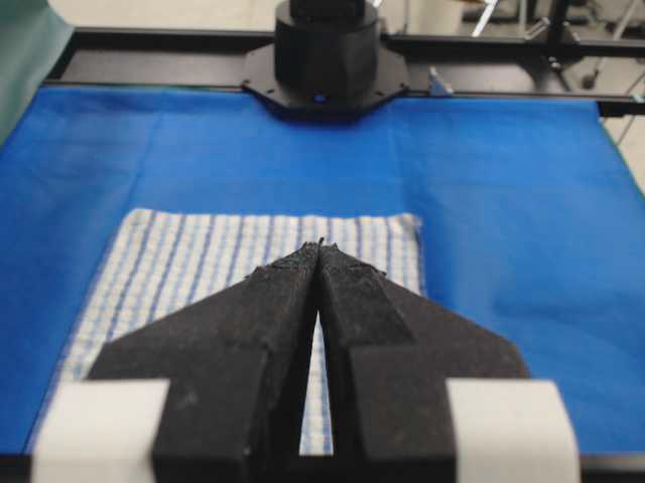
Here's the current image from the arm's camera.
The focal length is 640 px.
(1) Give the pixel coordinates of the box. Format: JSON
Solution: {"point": null}
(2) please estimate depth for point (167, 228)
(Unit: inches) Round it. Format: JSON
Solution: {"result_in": 23}
